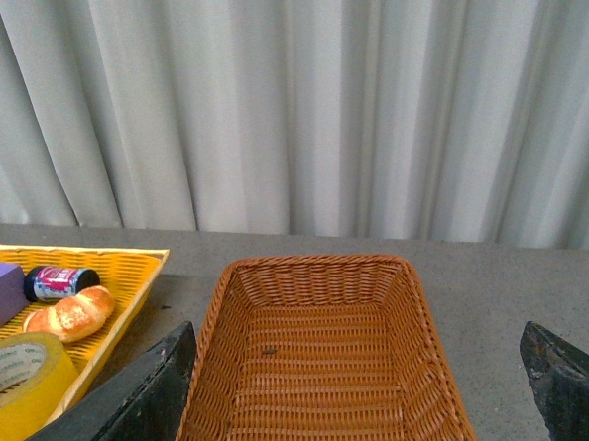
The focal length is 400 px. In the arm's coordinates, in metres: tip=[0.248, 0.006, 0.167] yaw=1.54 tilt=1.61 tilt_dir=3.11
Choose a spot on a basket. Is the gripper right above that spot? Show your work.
Basket: pixel (317, 377)
Spot straight below the gripper: below the image
Offset right in the image ≈ -0.017 m
Offset up in the image ≈ 0.225 m
Image right, in the arm's axes = (cos(yaw), sin(yaw)) = (cos(1.54), sin(1.54)) = (0.031, 1.000)
Image up, in the arm's axes = (-sin(yaw), cos(yaw)) = (-1.000, 0.031)
Move = offset right · image right + offset up · image up = -0.017 · (0.031, 1.000) + 0.225 · (-1.000, 0.031) = (-0.226, -0.010) m
New position = tip + move = (0.248, 0.006) + (-0.226, -0.010) = (0.022, -0.004) m
Distance to move = √((-0.226)² + (-0.010)²) = 0.226 m
Lined up (within 0.02 m)? 0.226 ≥ 0.02, so no
